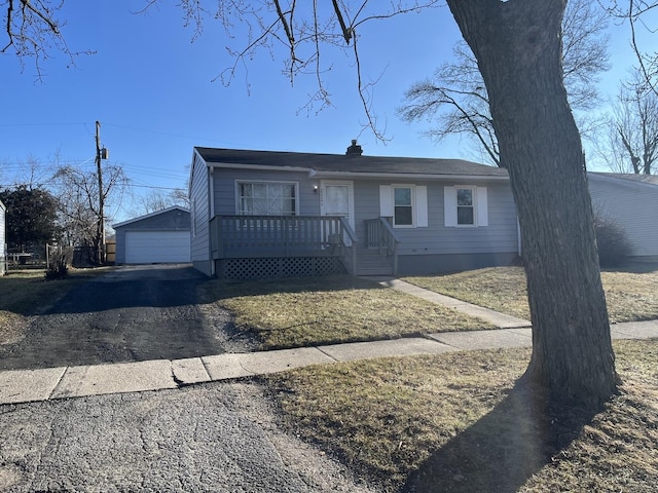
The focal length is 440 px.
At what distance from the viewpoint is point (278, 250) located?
466 inches

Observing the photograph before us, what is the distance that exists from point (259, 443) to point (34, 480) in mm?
1328

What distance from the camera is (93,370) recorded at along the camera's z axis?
481 cm

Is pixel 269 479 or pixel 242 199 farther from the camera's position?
pixel 242 199

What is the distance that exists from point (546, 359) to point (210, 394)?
9.46 feet

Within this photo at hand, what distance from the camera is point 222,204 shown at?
41.2ft

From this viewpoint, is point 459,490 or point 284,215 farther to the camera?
point 284,215

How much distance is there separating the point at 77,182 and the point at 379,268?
25.2 m

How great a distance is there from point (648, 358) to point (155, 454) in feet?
16.1

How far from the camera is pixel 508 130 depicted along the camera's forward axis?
3.52 meters

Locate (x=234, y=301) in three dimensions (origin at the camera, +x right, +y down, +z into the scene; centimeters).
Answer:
(-182, 106, 857)

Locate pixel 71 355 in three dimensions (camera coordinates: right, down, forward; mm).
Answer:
(-3117, 1325, 5371)

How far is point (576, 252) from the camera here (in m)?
3.29

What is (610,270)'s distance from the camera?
14.2 meters

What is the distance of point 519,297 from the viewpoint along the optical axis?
949cm

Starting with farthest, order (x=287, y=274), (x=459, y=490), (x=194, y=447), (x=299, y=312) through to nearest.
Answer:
(x=287, y=274) > (x=299, y=312) > (x=194, y=447) > (x=459, y=490)

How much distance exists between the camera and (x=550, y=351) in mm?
3395

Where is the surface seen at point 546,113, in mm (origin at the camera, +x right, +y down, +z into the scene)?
(1662, -1018, 3393)

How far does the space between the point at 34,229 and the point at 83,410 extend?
28.0 m

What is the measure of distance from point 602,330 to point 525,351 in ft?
6.73

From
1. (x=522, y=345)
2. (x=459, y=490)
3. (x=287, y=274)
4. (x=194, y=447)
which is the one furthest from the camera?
(x=287, y=274)

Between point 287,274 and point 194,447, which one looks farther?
point 287,274

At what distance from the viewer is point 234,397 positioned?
13.1 ft
